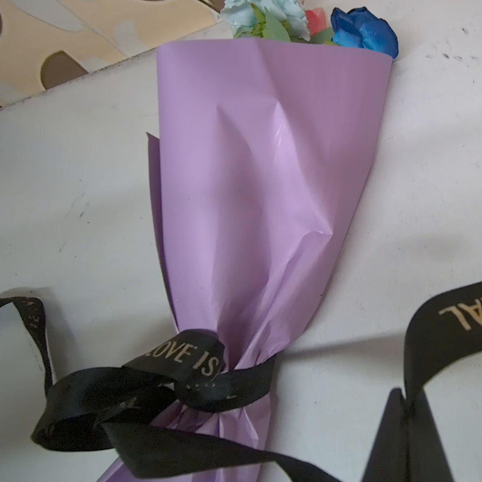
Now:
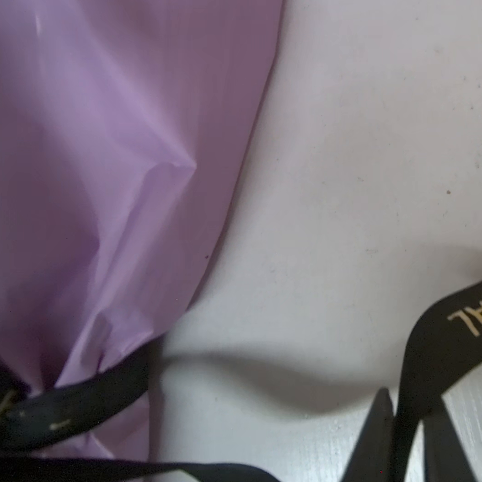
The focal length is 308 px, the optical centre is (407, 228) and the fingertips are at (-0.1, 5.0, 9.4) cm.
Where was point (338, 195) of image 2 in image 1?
[410, 257]
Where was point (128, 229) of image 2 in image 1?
[287, 271]
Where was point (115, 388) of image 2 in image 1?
[262, 378]
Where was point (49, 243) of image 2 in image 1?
[250, 276]
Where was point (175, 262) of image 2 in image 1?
[308, 294]
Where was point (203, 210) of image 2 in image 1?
[328, 261]
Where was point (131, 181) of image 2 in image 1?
[294, 241]
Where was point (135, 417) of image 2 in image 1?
[264, 406]
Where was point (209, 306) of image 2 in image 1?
[315, 332]
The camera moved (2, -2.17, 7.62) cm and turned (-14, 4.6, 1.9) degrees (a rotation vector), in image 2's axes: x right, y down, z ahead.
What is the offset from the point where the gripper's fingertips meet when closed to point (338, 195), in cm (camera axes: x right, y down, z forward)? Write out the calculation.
Same point in image 1: (410, 257)
Lens distortion: small
Without the rotation = (410, 257) rotated by (14, -4.6, -1.9) degrees = (385, 182)
Disparity in x = 385 − 338 = 47 px
Pixels from centre = 385 − 407 = -22 px
Depth = (focal length × move right − pixels from centre × move ahead) / disparity = (308 × 2 − (-22) × 7.62) / 47 = (616 − (-167.64)) / 47 = 783.64 / 47 = 16.7 cm
Right of the camera = (x − centre x) × depth / focal length = (338 − 407) × 16.7 / 308 = -3.7 cm
Down from the camera = (y − centre y) × depth / focal length = (195 − 228) × 16.7 / 308 = -1.8 cm
Offset = (right, down, depth) − fingertips = (-3.7, -1.8, 16.7) − (-0.1, 5.0, 9.4) = (-3.6, -6.8, 7.3) cm
Between the fingers? no
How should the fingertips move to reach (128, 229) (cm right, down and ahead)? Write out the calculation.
Same point in image 1: (287, 271)
Lens distortion: small
Without the rotation = (287, 271) rotated by (14, -4.6, -1.9) degrees = (259, 200)
Disparity in x = 259 − 128 = 131 px
Pixels from centre = 259 − 407 = -148 px
Depth = (focal length × move right − pixels from centre × move ahead) / disparity = (308 × 2 − (-148) × 7.62) / 131 = (616 − (-1127.76)) / 131 = 1743.76 / 131 = 13.3 cm
Right of the camera = (x − centre x) × depth / focal length = (128 − 407) × 13.3 / 308 = -12.0 cm
Down from the camera = (y − centre y) × depth / focal length = (229 − 228) × 13.3 / 308 = 0.0 cm
Offset = (right, down, depth) − fingertips = (-12.0, 0.0, 13.3) − (-0.1, 5.0, 9.4) = (-11.9, -5.0, 3.9) cm
Between the fingers? no
